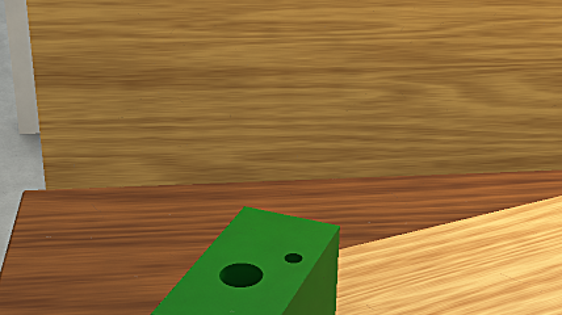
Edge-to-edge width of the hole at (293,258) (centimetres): 0.9
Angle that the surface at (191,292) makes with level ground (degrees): 0
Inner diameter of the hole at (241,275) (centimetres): 2.2
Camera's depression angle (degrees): 27
